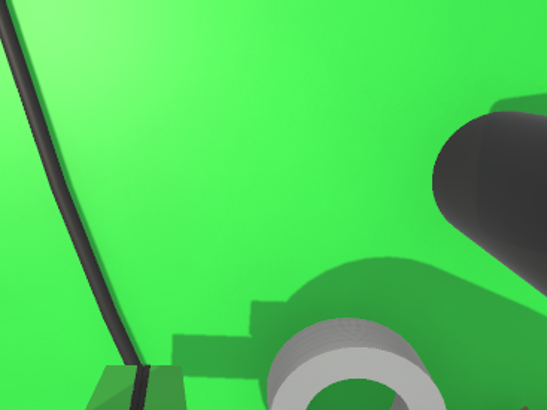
Please tell me the depth of the surface at (160, 158) as seen from the camera. I need it in cm. Answer: The surface at (160, 158) is at a depth of 16.5 centimetres.
depth from camera for the surface at (356, 367)
I need it in cm. Answer: Judging by eye, the surface at (356, 367) is 16.3 centimetres from the camera.
Distance, the surface at (40, 3) to the surface at (298, 87), in cm? Answer: The surface at (40, 3) and the surface at (298, 87) sit about 8.1 centimetres from each other.
Distance of the surface at (306, 349) from the lens, in cm? Answer: The surface at (306, 349) is at a depth of 16.8 centimetres.
Quick one: depth of the surface at (40, 3), in cm? Answer: The surface at (40, 3) appears at a camera distance of 15.2 centimetres.
What's the as-the-crow-flies distance from the surface at (504, 99) to the surface at (356, 367), in cm? Answer: The segment joining the surface at (504, 99) and the surface at (356, 367) has a length of 8.8 centimetres.
Compute the depth of the surface at (504, 99) in camera coordinates. I need it in cm. Answer: From the viewpoint of this photo, the surface at (504, 99) is 16.5 centimetres away.
